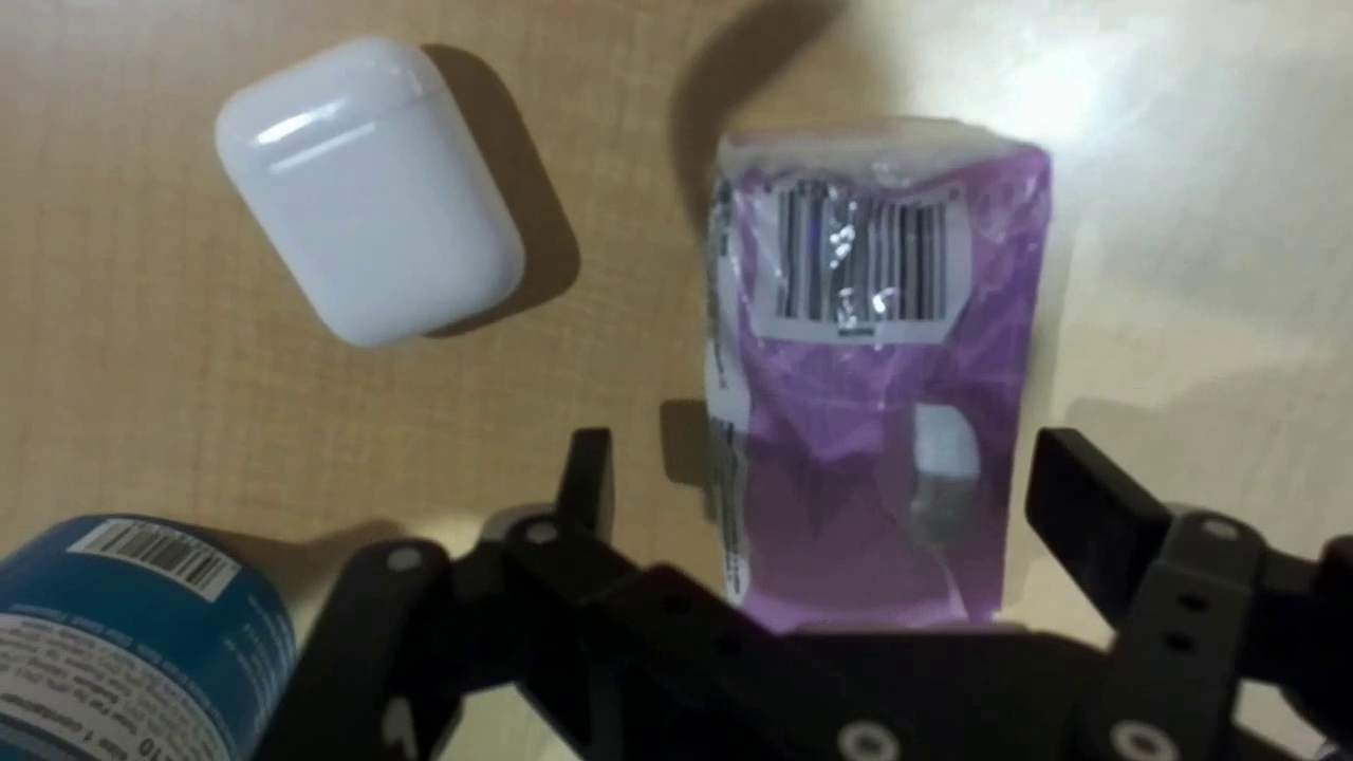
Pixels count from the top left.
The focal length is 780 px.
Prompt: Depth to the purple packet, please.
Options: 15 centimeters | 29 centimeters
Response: 15 centimeters

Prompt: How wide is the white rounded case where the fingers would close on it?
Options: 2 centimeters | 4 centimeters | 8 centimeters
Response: 4 centimeters

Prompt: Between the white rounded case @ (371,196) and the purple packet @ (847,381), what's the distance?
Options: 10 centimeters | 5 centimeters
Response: 10 centimeters

